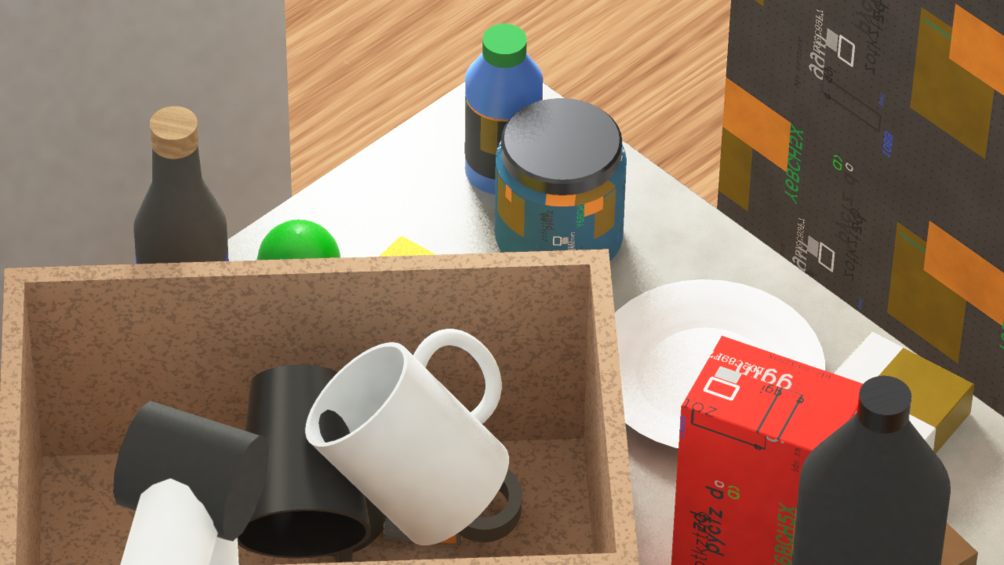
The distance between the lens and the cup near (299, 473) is two hundred sixty-one centimetres.
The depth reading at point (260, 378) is two hundred sixty-six centimetres.
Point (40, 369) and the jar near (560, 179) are thirty-seven centimetres apart.
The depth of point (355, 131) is three hundred ninety-eight centimetres.
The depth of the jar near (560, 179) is two hundred eighty-five centimetres.
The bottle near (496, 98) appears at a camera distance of two hundred ninety-one centimetres.
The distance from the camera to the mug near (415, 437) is two hundred fifty-nine centimetres.
